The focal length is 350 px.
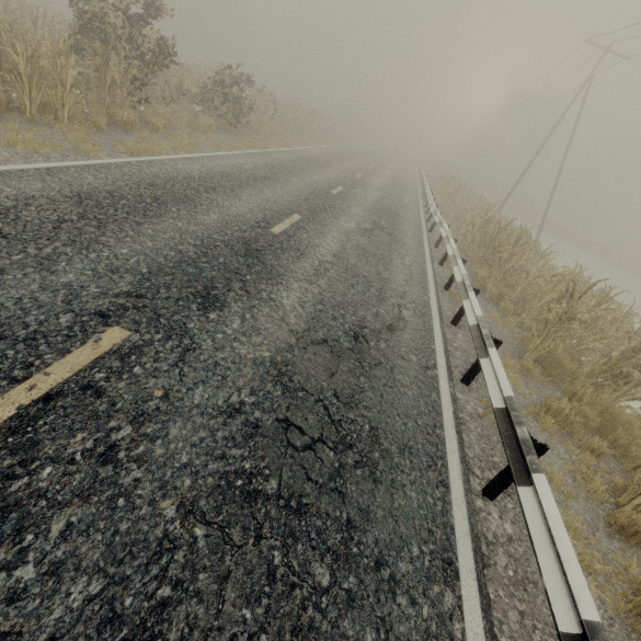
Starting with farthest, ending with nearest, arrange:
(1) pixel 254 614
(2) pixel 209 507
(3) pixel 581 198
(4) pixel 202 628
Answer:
(3) pixel 581 198
(2) pixel 209 507
(1) pixel 254 614
(4) pixel 202 628

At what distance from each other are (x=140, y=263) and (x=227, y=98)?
14.3 meters

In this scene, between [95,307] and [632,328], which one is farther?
[632,328]

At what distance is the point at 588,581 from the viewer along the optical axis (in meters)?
3.43

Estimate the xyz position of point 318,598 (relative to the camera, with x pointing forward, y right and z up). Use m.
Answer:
(2.29, -0.01, -1.77)

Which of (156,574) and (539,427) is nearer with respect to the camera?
(156,574)

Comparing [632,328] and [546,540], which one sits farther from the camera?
[632,328]

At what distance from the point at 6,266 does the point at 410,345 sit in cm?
501

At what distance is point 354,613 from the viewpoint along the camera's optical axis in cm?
231

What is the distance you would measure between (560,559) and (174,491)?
2610mm

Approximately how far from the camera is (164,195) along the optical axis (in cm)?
650

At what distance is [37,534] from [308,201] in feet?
30.2

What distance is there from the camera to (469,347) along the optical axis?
264 inches

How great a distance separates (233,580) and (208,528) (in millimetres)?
339

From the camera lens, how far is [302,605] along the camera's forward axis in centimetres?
223

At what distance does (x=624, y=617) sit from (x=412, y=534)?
2245mm

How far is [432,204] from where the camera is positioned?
15.4m

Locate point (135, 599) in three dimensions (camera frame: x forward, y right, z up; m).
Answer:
(1.95, -0.98, -1.49)

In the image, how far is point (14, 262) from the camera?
365 cm

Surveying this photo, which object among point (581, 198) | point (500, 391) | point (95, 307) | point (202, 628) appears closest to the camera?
point (202, 628)

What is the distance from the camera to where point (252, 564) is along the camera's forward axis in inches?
90.3
